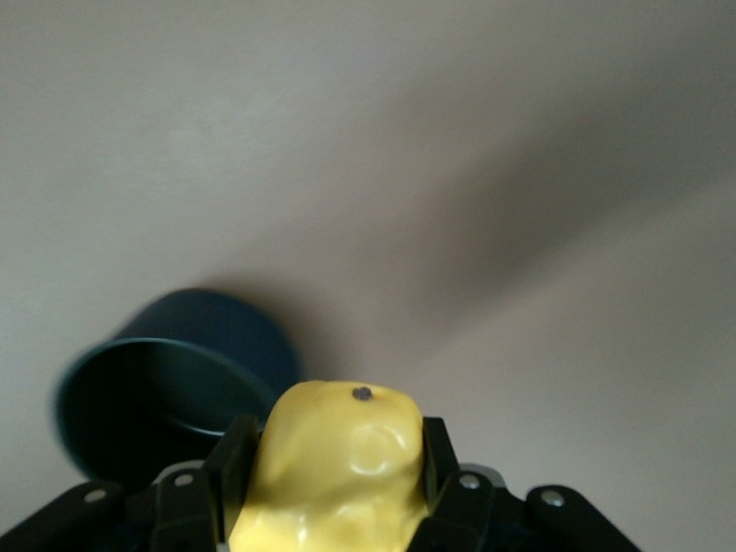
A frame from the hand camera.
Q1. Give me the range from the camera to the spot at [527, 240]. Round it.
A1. 0.33 m

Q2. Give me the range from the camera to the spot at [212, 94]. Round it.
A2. 0.30 m

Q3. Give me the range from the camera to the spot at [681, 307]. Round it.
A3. 0.34 m

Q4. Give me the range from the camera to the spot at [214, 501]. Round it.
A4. 0.12 m

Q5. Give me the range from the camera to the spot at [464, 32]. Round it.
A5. 0.28 m

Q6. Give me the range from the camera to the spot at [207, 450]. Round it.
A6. 0.39 m

